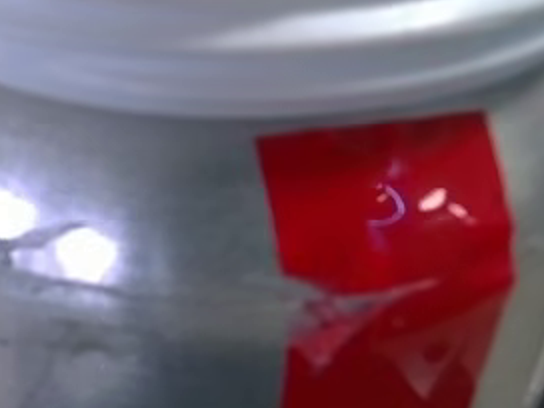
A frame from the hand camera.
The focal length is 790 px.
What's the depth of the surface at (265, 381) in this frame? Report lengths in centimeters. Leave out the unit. 6
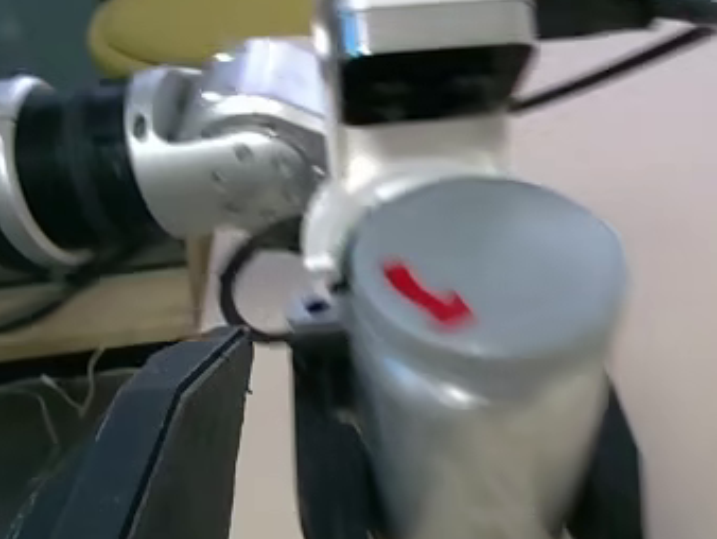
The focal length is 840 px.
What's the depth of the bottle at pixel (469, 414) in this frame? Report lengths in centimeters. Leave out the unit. 14
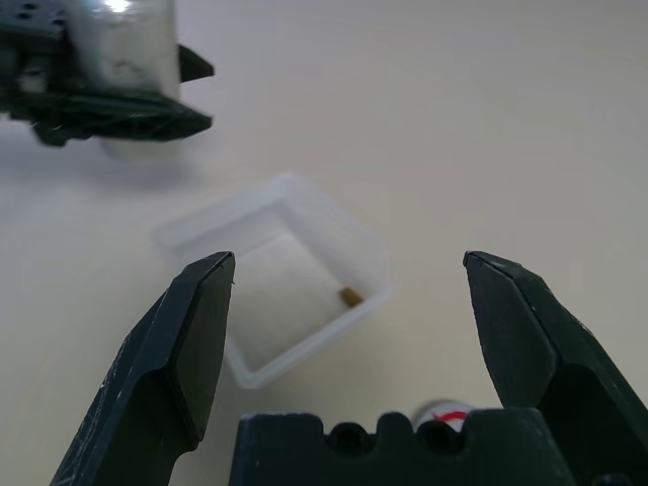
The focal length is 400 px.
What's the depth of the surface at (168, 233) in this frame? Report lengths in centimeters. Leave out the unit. 29
